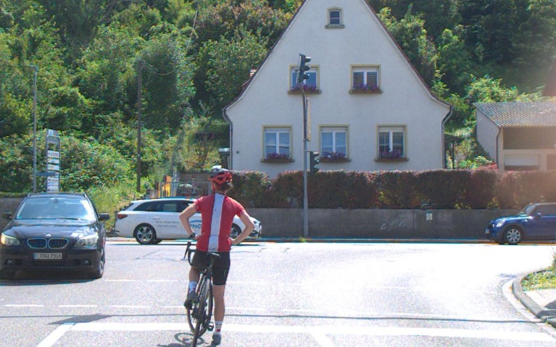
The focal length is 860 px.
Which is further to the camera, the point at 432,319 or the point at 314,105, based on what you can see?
the point at 314,105

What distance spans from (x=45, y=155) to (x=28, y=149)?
1.06 metres

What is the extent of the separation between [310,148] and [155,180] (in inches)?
434

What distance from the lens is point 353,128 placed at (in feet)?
129

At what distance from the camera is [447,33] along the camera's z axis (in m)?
70.4

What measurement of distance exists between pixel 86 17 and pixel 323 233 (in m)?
43.4

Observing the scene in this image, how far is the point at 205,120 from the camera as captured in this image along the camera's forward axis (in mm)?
64645

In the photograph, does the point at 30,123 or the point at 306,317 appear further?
the point at 30,123

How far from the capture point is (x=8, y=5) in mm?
66019

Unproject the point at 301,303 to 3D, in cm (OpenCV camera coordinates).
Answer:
(31, 168, 1170)

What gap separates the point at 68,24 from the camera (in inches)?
2703

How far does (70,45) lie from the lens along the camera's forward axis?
6909 cm

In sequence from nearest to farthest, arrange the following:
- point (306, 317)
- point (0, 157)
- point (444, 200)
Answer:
point (306, 317) < point (444, 200) < point (0, 157)

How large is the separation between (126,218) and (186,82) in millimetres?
33713

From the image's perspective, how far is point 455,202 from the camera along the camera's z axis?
110 feet

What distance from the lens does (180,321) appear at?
32.4 ft

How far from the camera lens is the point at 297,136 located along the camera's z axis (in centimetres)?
3919

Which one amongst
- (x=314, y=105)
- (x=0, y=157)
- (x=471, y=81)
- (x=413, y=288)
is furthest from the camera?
(x=471, y=81)

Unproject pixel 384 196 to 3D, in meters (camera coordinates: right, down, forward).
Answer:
(4.13, 0.86, 33.97)

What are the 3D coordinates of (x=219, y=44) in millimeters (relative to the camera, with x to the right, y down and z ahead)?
(-4376, -9175, 64093)

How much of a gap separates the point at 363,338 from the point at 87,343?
9.32 feet

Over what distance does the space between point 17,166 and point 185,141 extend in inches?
926
